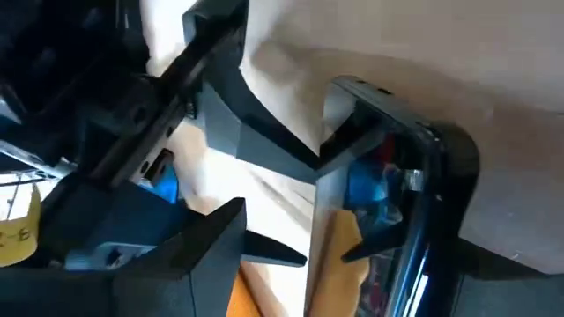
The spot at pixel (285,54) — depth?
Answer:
141 millimeters.
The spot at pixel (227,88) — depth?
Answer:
120 millimeters.
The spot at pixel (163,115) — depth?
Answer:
115 millimeters.
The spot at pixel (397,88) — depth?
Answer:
96 millimeters.
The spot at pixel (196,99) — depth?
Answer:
122 millimeters.
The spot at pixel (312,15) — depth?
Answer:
122 millimeters.
